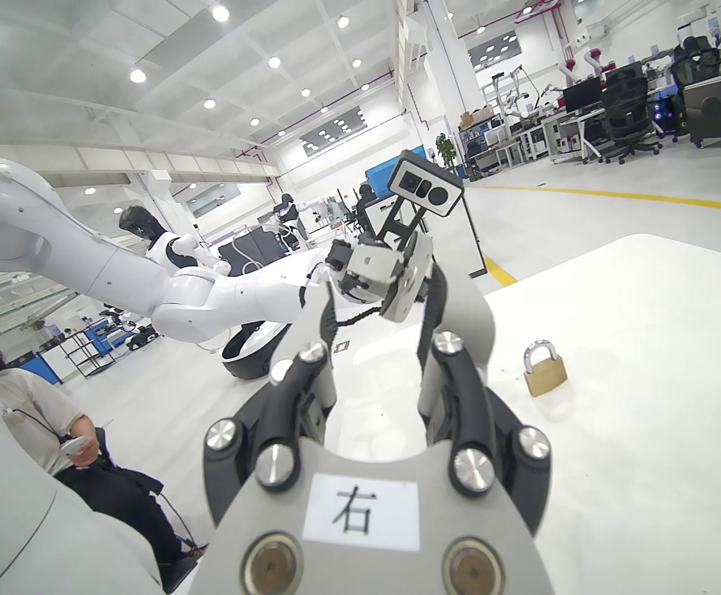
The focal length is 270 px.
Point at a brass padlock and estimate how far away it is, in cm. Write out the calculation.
Pixel: (547, 374)
Edge pixels: (524, 372), (562, 360)
Span in pixels = sqrt((562 - 524)^2 + (372 - 360)^2) = 40 px
Physical span ≈ 4.4 cm
Depth = focal length * physical span / span in pixels = 270 * 4.4 / 40 = 29.7 cm
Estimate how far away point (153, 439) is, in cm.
212.7
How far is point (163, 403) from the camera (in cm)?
270.7
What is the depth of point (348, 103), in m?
6.351
